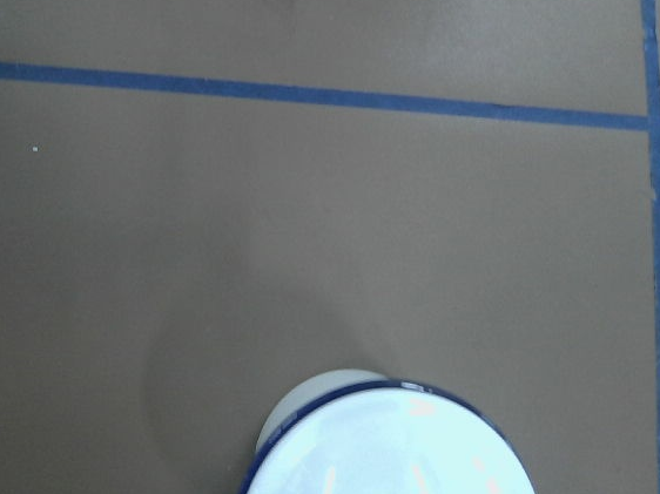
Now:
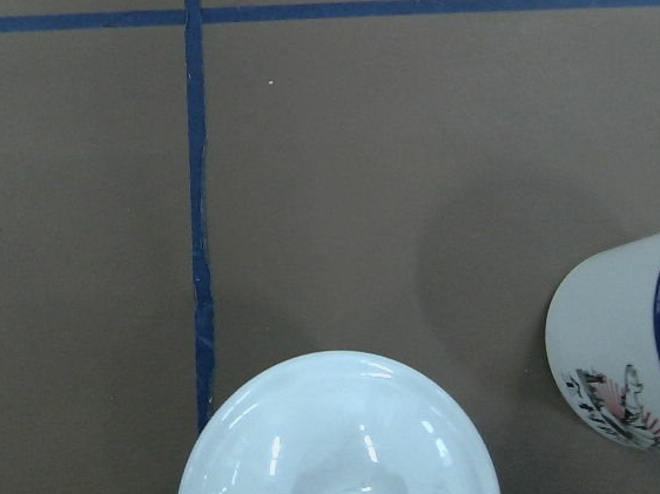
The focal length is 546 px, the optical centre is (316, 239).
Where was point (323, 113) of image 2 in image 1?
[84, 188]
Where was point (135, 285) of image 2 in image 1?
out of view
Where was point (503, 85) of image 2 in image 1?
[275, 180]
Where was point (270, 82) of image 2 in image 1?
[35, 149]
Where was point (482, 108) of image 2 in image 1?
[248, 202]
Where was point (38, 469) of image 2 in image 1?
out of view
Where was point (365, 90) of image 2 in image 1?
[132, 170]
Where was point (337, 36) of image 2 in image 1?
[114, 108]
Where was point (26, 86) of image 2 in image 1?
out of view
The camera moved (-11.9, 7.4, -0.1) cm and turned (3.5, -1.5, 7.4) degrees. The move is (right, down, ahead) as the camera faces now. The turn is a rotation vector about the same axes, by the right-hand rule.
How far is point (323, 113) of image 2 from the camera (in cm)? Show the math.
In image 1: (84, 188)
Lens distortion: small
With the camera's turn undone = (84, 188) rotated by (-3.5, 1.5, -7.4) degrees = (99, 251)
Shift in x = 99 - 323 = -224 px
Pixels from centre = 99 - 316 = -217 px
Depth = (focal length * move right - pixels from centre * move ahead) / shift = (546 * (-11.9) - (-217) * (-0.1)) / (-224) = (-6497.4 - 21.7) / (-224) = -6519.1 / (-224) = 29.1 cm
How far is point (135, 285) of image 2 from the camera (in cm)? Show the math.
In image 1: out of view, so can't triangulate
Depth by eye: about 26.9 cm
